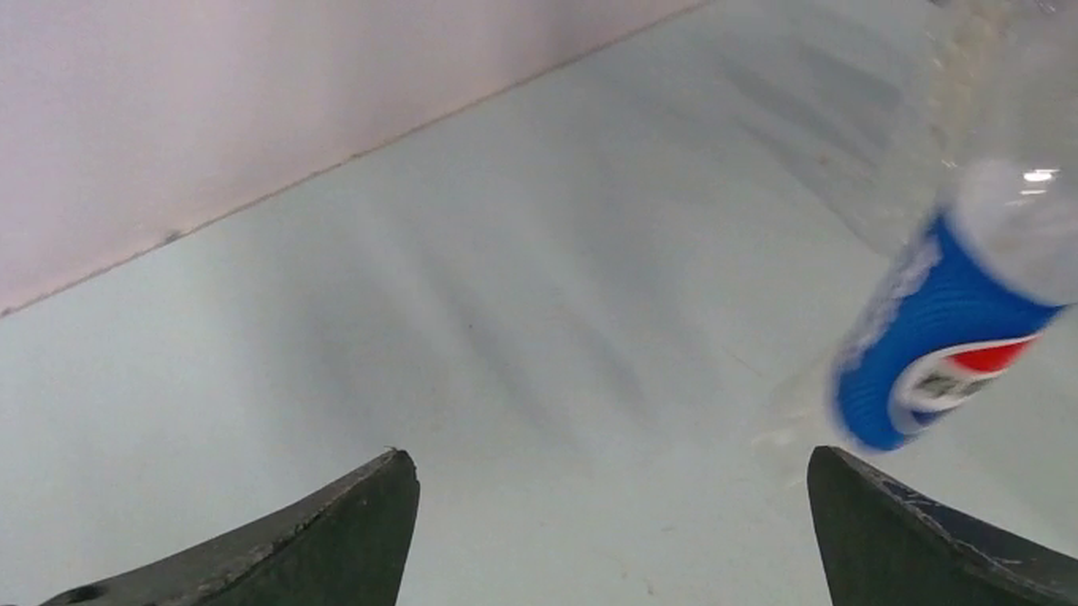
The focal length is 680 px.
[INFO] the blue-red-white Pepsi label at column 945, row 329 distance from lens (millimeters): 200
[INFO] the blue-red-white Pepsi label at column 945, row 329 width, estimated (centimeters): 4.3
